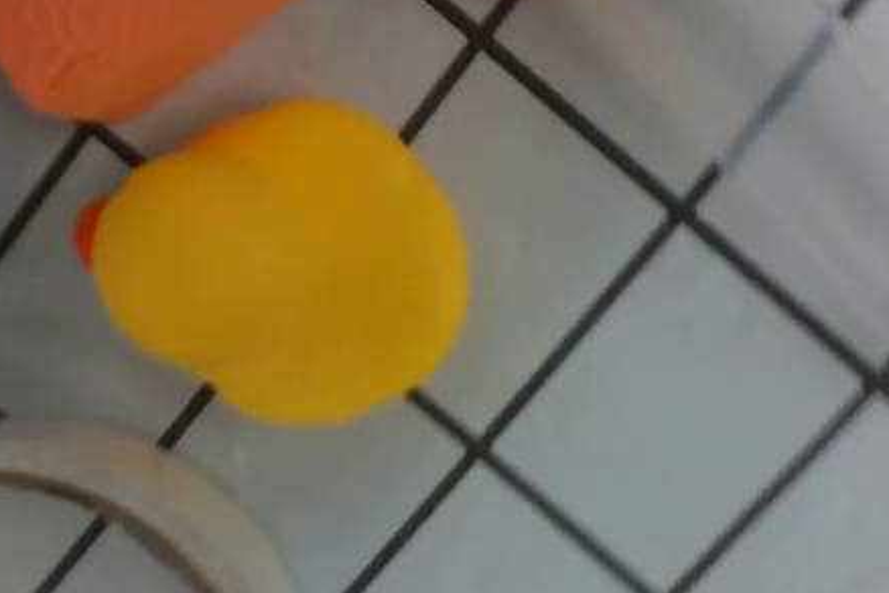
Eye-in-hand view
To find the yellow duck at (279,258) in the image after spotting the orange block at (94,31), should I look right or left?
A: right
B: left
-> A
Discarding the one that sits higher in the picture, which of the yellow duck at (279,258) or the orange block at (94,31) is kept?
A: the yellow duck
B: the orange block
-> A
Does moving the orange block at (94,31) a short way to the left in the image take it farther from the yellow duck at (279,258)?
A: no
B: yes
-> B
